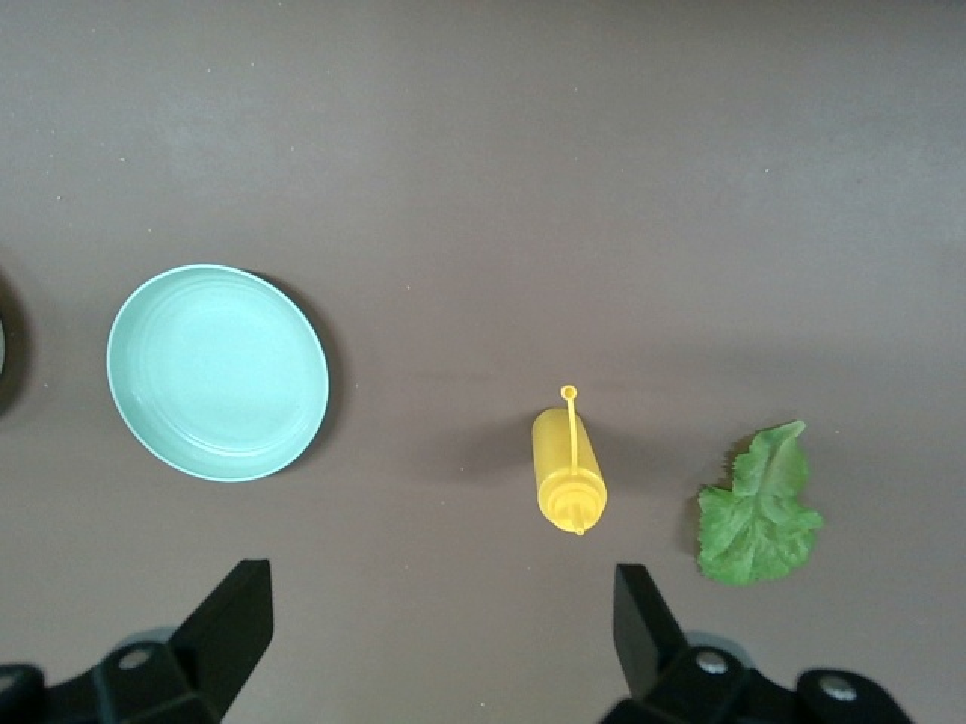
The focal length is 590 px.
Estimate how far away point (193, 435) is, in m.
0.546
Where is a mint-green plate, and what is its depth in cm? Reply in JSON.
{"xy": [216, 362], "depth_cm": 53.1}
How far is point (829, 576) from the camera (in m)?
0.565
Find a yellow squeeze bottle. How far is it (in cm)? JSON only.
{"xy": [571, 493], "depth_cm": 39.0}
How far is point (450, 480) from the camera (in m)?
0.555
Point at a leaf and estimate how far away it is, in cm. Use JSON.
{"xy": [756, 536], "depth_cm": 54.7}
